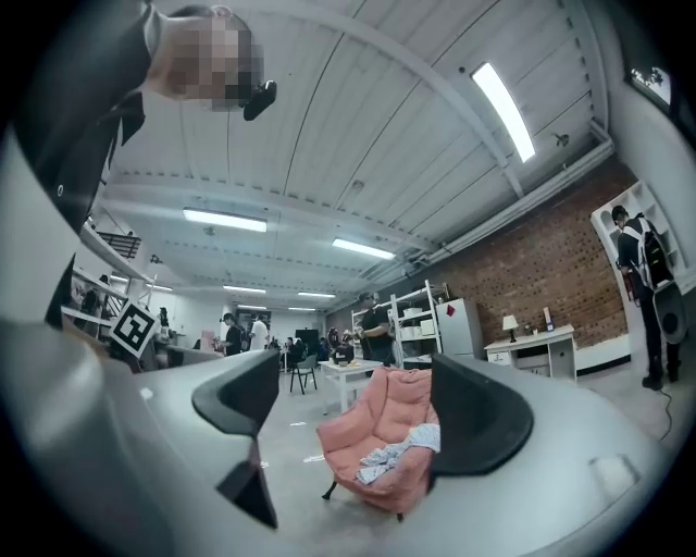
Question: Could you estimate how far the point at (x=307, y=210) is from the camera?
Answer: Approx. 207 cm

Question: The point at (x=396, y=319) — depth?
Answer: Approx. 334 cm

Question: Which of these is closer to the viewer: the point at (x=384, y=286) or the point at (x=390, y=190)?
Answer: The point at (x=390, y=190)

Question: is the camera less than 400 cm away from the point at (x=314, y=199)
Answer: Yes

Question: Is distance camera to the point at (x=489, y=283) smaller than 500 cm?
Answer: Yes

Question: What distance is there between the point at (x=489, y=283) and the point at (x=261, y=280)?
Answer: Approx. 551 cm

